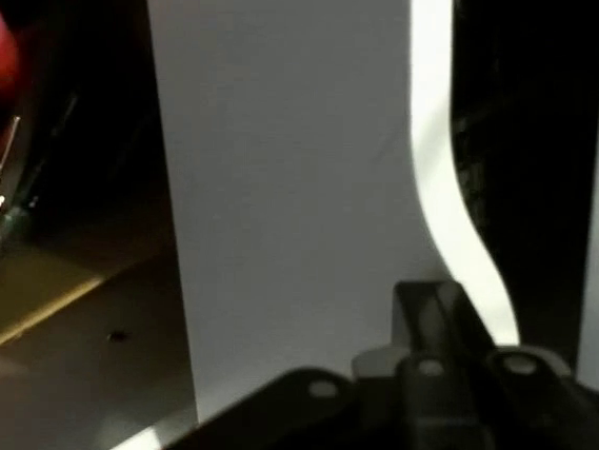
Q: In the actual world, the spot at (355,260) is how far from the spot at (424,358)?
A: Just about 0.052 m.
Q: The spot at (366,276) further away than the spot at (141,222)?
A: no
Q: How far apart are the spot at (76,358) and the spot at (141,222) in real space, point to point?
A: Roughly 0.057 m in a straight line.
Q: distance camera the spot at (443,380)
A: It's about 0.123 m away.
